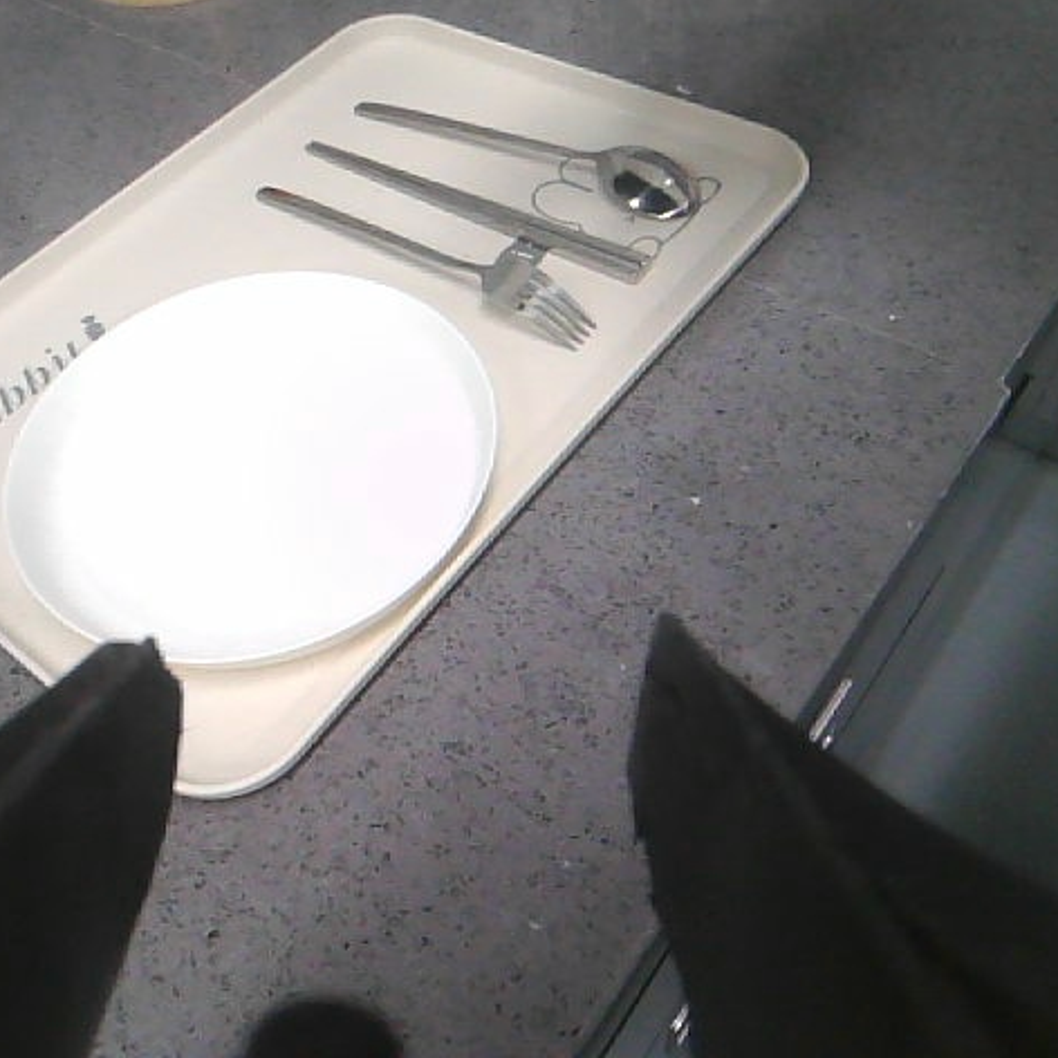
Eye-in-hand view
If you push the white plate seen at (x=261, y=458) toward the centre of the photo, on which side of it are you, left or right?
Left
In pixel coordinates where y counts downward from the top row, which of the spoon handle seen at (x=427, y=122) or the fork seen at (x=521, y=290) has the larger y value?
The fork
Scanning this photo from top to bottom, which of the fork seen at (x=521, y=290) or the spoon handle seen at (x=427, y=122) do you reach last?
The fork
